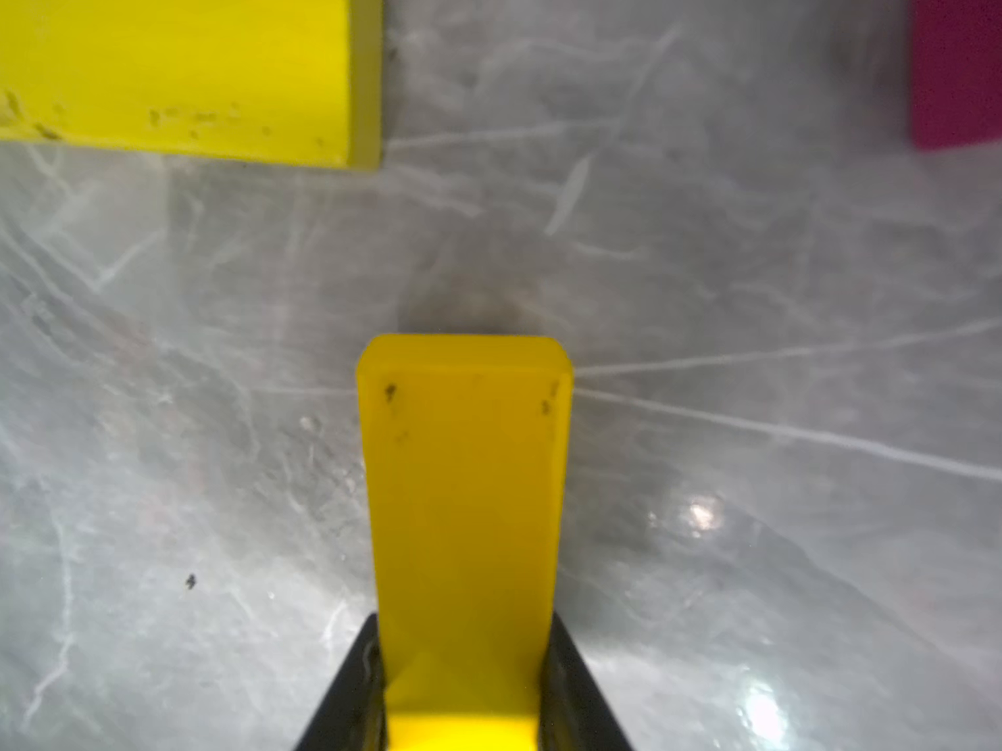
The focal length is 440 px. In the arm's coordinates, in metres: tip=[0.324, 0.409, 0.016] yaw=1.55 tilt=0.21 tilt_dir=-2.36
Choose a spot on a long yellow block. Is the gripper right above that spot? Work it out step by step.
Long yellow block: at (217, 77)
Going straight down, the gripper lands at: (445, 639)
Offset right in the picture ≈ -0.029 m
Offset up in the picture ≈ 0.095 m
Picture right, in the arm's axes = (cos(yaw), sin(yaw)) = (cos(1.55), sin(1.55)) = (0.021, 1.000)
Picture up, in the arm's axes = (-sin(yaw), cos(yaw)) = (-1.000, 0.021)
Move = offset right × picture right + offset up × picture up = -0.029 × (0.021, 1.000) + 0.095 × (-1.000, 0.021) = (-0.096, -0.027) m
Goal = tip + move = (0.324, 0.409) + (-0.096, -0.027) = (0.228, 0.382) m
Distance to move = √((-0.096)² + (-0.027)²) = 0.100 m
Lined up (within 0.02 m)? 0.100 ≥ 0.02, so no
